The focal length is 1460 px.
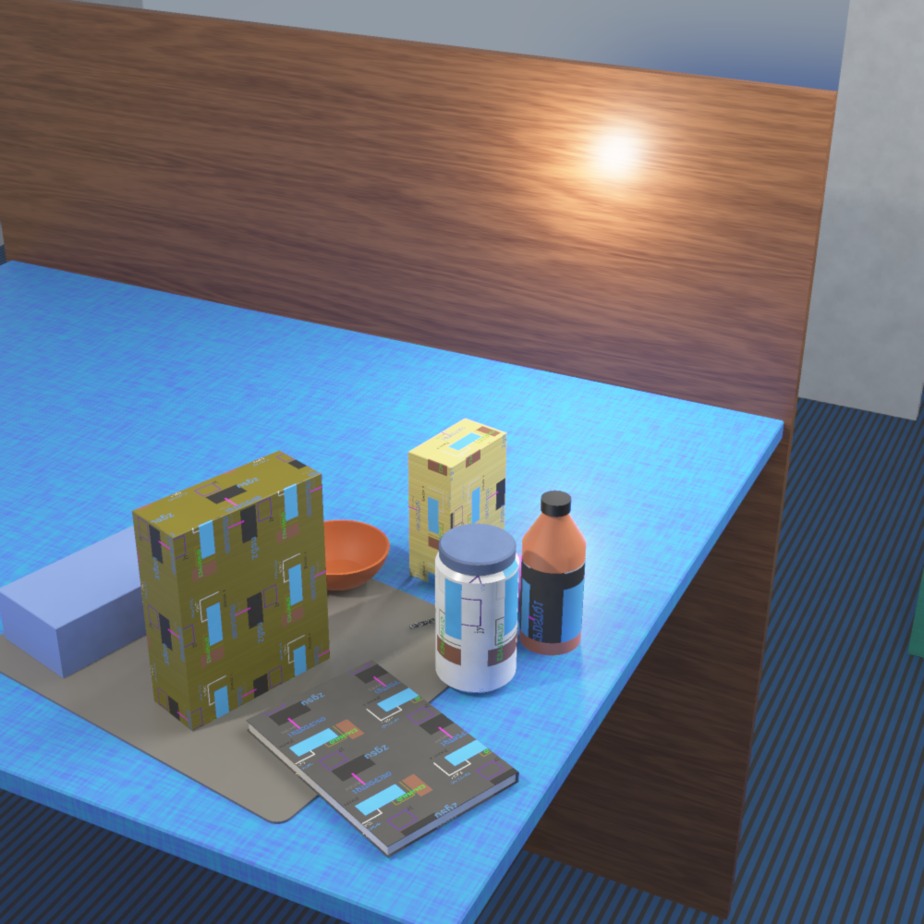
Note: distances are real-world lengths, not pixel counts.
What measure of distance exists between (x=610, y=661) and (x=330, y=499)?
444mm

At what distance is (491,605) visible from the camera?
136.1 cm

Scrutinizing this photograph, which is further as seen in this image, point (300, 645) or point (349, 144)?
point (349, 144)

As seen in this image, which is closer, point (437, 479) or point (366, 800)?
point (366, 800)

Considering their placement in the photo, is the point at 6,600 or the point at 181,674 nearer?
the point at 181,674

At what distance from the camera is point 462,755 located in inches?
51.76

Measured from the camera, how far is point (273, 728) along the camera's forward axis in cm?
134.6

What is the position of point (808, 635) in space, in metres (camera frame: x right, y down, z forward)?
(0.730, 0.366, 3.072)

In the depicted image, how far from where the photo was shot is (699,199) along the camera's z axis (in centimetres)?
185.6

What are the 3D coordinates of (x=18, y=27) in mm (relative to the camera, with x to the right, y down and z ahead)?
(-677, -663, 2221)

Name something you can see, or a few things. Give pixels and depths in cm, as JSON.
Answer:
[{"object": "bottle", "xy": [553, 579], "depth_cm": 143.1}, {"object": "jar", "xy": [476, 607], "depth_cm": 136.0}]

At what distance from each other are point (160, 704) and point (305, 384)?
28.42 inches

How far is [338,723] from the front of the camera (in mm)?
1352

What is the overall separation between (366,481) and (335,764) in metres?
0.543

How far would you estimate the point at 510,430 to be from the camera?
191.0cm

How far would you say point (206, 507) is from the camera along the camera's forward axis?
1.303 metres

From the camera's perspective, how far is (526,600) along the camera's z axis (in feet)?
4.790

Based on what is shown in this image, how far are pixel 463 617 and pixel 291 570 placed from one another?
6.64 inches
